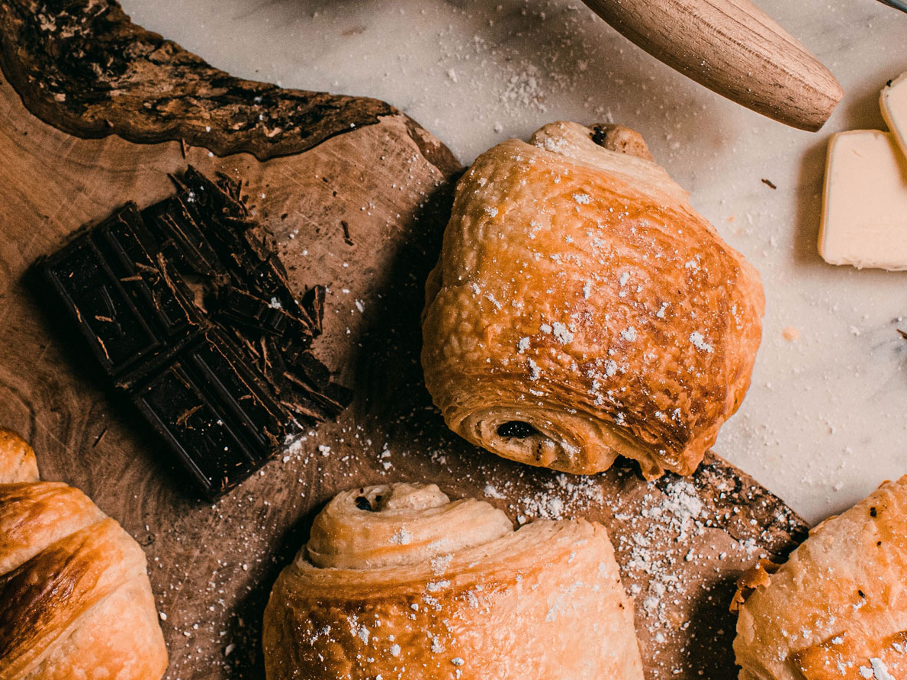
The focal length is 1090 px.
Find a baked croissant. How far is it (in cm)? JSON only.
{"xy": [587, 308], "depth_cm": 24.4}
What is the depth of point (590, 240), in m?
0.25
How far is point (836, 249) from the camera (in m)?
0.29
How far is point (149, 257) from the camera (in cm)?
25.5
